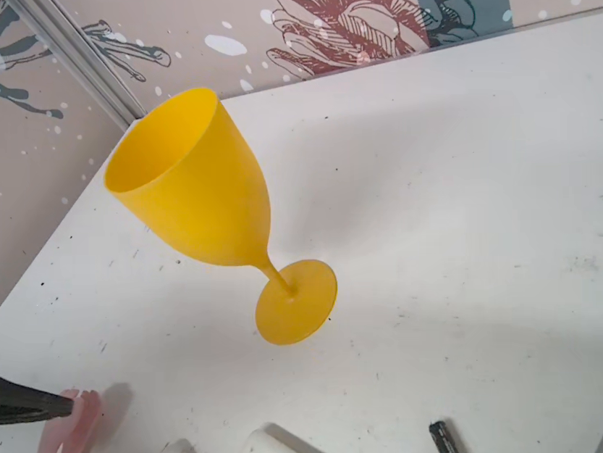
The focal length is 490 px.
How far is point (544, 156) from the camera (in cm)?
35.1
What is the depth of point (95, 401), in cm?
42.1
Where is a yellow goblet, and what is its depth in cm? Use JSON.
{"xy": [184, 175], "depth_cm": 26.1}
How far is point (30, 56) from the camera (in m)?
0.749
